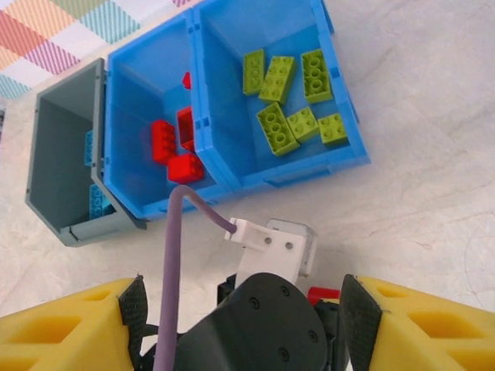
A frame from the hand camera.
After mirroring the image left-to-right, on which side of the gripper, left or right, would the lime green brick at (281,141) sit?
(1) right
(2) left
2
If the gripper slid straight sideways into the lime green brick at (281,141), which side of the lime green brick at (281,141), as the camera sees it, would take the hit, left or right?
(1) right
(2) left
2
